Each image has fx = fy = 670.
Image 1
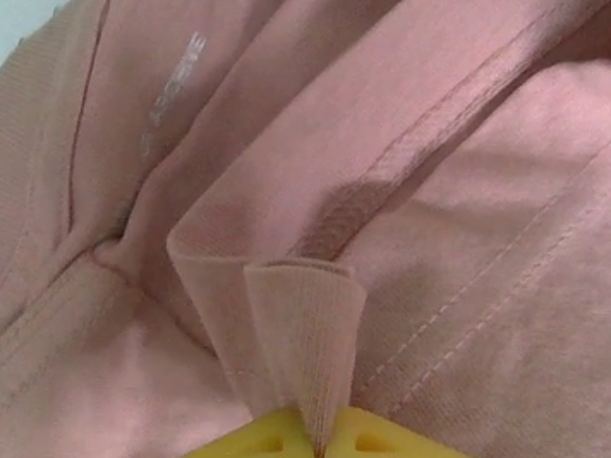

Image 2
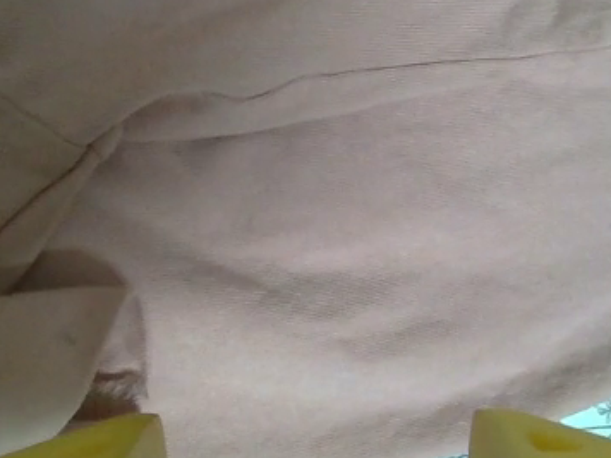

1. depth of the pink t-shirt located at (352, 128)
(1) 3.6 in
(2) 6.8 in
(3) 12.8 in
2
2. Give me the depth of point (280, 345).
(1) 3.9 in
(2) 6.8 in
2
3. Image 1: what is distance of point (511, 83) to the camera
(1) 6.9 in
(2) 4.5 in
2
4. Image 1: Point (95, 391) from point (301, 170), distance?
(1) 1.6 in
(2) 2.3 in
2
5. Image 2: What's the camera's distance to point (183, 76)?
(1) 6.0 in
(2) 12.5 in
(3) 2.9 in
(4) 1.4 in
1
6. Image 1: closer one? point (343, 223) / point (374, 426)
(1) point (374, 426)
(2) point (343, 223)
1
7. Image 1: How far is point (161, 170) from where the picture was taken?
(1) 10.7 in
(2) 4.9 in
2
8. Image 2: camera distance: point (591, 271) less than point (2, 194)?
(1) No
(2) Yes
1
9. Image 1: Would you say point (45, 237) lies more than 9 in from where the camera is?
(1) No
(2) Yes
1
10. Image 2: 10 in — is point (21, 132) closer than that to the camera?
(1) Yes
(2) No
1
